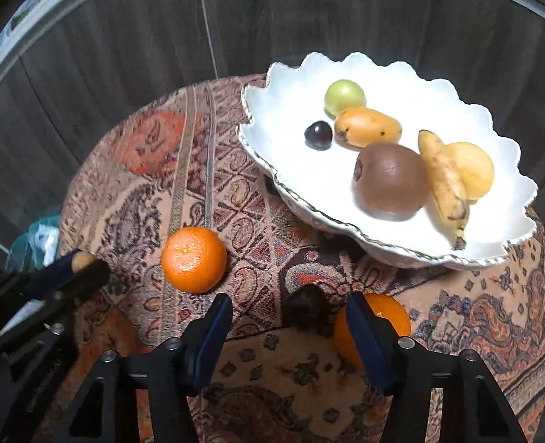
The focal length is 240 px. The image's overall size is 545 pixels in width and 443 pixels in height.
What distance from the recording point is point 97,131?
0.394 meters

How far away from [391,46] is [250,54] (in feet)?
0.973

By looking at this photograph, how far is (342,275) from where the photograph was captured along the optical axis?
159 millimetres

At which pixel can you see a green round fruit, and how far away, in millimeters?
(344, 97), 214 millimeters

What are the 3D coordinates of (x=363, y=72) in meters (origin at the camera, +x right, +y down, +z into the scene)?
(0.110, -0.191, 0.238)

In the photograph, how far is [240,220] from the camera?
0.626ft

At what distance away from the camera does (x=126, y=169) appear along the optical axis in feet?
0.784

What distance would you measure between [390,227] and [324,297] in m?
0.080

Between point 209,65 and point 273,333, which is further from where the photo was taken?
point 209,65

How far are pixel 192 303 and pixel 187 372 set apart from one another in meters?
0.098

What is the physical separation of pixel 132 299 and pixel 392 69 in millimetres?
376

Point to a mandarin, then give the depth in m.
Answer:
[193,259], 0.139 m

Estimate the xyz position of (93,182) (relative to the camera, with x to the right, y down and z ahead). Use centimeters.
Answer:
(-23.1, -5.3, 23.6)

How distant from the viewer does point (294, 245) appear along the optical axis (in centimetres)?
17.5

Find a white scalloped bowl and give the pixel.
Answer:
(381, 239)

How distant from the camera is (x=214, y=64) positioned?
36.1 cm

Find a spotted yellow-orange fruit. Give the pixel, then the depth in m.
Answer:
[367,127], 0.192 m

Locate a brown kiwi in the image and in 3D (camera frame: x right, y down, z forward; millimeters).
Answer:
(391, 181), at (80, -28, 144)

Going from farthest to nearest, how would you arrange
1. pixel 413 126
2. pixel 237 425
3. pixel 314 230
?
pixel 413 126 → pixel 314 230 → pixel 237 425

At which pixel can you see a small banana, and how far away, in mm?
(444, 186), 143 mm

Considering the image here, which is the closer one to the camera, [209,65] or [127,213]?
[127,213]

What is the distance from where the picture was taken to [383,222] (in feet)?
0.560

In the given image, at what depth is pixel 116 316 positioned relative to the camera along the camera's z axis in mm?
149
